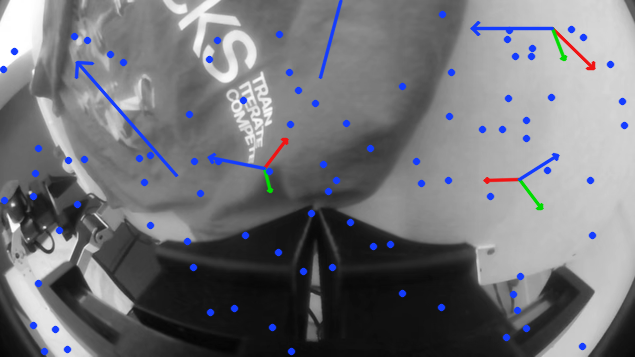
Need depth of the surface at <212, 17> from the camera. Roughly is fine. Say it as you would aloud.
Seventy-nine millimetres
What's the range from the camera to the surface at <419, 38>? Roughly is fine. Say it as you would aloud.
Sixty-eight millimetres
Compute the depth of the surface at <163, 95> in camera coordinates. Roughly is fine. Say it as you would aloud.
One hundred six millimetres
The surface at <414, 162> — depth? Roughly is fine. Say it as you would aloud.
One hundred twelve millimetres
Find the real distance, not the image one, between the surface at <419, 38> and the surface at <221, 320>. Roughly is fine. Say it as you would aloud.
Ninety-six millimetres
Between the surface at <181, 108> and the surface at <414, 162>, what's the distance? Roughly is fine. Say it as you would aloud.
One hundred twenty-nine millimetres
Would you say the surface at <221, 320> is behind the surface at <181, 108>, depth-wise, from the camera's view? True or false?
False
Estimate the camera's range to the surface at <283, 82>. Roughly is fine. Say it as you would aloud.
Ninety-four millimetres
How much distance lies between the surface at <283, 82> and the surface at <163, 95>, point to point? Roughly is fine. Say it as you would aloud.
Seventy-five millimetres
